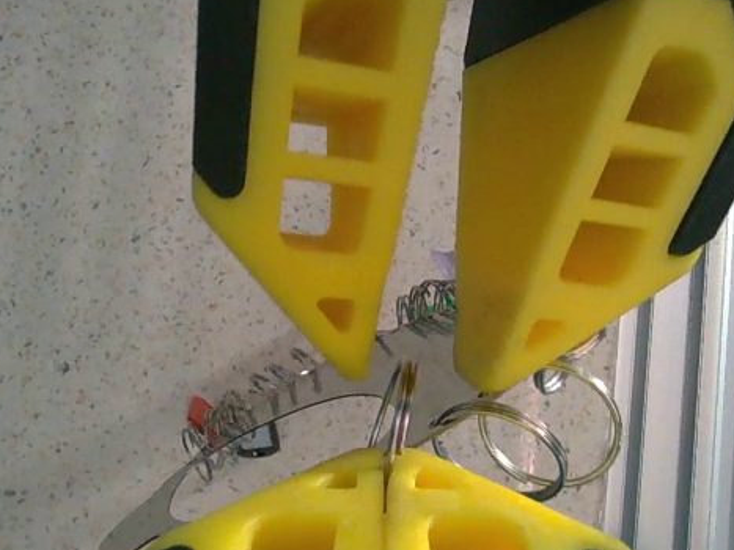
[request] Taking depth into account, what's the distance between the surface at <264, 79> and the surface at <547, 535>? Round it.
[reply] ~6 cm
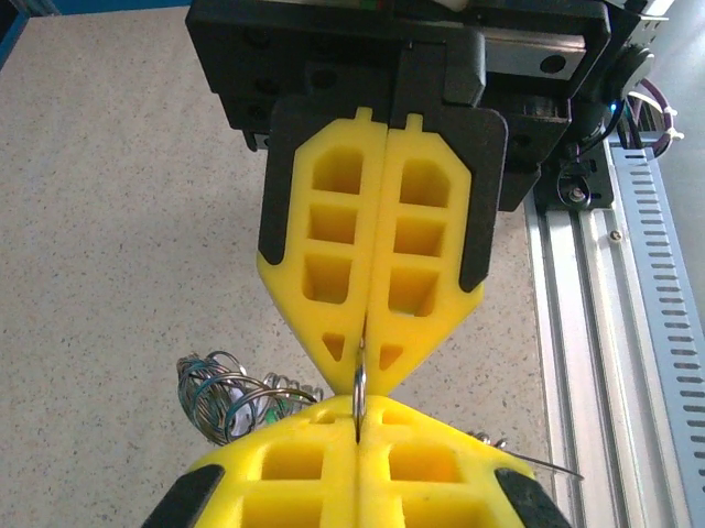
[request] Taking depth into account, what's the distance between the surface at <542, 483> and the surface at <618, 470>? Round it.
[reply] ~6 cm
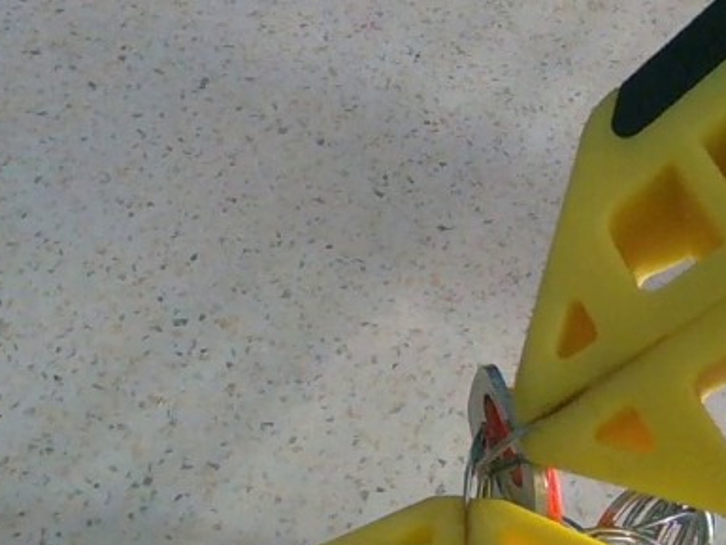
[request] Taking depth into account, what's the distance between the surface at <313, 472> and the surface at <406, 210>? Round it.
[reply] ~12 cm
